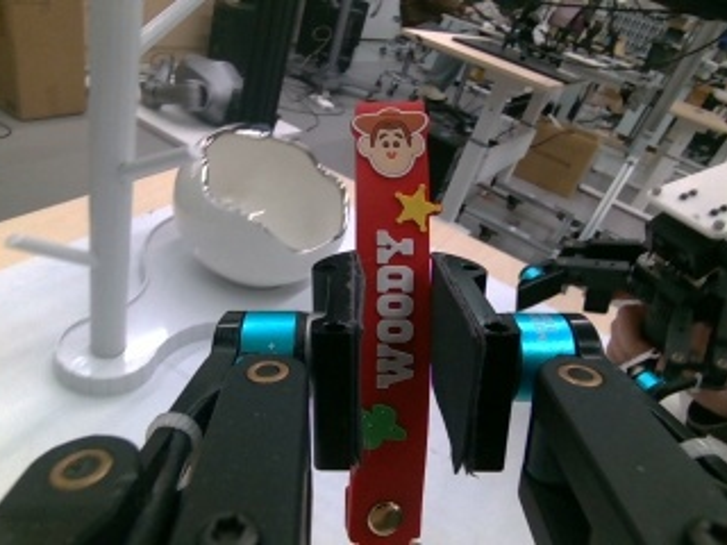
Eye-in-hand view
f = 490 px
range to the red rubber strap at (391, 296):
93 millimetres.
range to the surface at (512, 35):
2039 millimetres.
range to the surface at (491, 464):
79 millimetres.
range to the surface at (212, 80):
2215 millimetres.
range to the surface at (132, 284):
350 millimetres.
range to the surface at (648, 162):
3035 millimetres.
